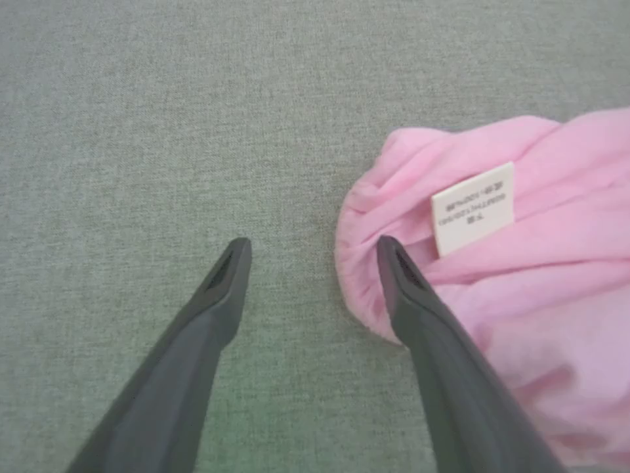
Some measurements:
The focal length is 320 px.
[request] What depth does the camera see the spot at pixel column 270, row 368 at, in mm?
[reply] 113
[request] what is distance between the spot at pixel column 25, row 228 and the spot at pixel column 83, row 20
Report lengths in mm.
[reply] 130
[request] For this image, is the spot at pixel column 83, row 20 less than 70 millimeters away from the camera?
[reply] Nope.
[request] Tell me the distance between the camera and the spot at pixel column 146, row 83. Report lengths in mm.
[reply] 151
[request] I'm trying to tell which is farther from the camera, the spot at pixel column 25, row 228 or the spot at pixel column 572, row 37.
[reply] spot at pixel column 572, row 37
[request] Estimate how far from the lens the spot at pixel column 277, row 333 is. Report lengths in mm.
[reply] 116
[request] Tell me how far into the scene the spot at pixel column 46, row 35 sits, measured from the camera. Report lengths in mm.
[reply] 171
